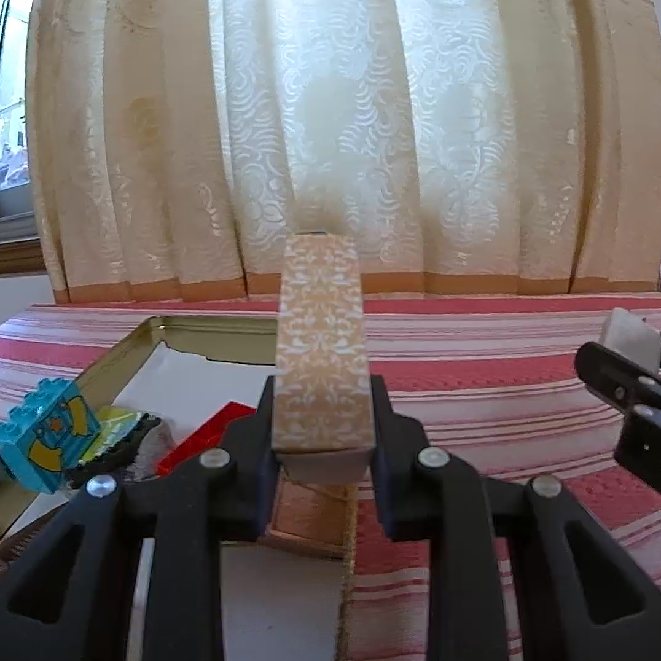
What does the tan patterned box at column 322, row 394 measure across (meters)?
0.024 m
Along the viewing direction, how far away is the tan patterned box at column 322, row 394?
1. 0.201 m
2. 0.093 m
2. 0.093 m
